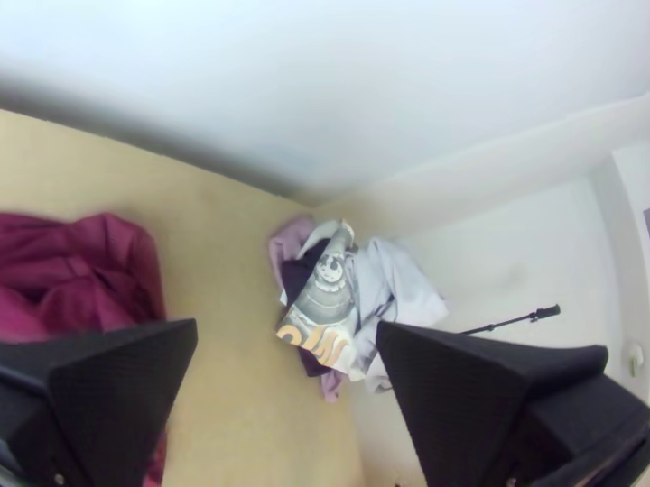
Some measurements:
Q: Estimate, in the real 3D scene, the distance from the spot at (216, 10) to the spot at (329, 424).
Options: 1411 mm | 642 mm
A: 642 mm
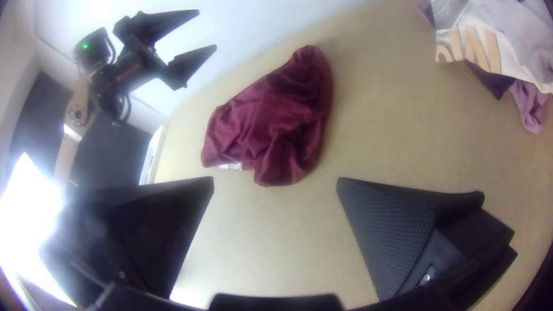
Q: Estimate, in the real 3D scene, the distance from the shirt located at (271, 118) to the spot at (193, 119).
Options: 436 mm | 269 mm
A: 436 mm
